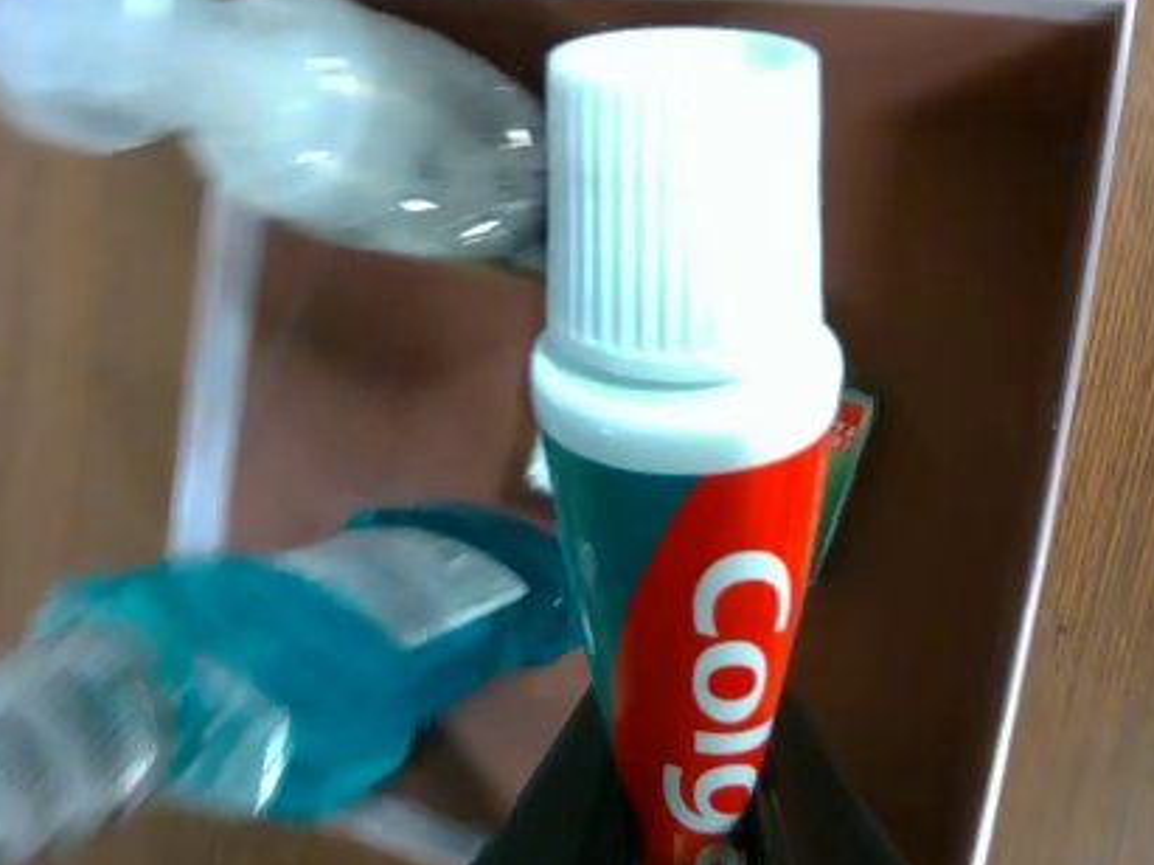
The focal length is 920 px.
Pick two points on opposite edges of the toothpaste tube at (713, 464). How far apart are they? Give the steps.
Real span ≈ 1.9 cm
Opposite edges: (551, 464), (826, 464)
Span in the image = 826 − 551 = 275 px
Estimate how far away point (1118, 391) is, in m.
0.24
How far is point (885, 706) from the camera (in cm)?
25.8
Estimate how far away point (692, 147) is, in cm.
5.3
